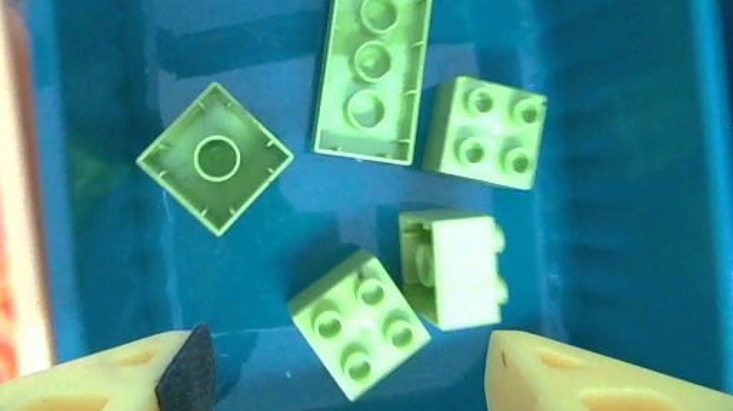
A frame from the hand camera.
How far should the jaws open to grab the lime green square plastic brick @ (215, 159) (millimetres)? No need to be exact. Number only. -> 32
Tell me the distance between the lime green square plastic brick @ (215, 159) and the lime green rectangular plastic brick @ (383, 0). Report lengths in millimetres. No need to be exact. Number only. -> 73
How far off is the lime green square plastic brick @ (215, 159) from whoever took this picture (millimetres)? No need to be exact. Number only. -> 169
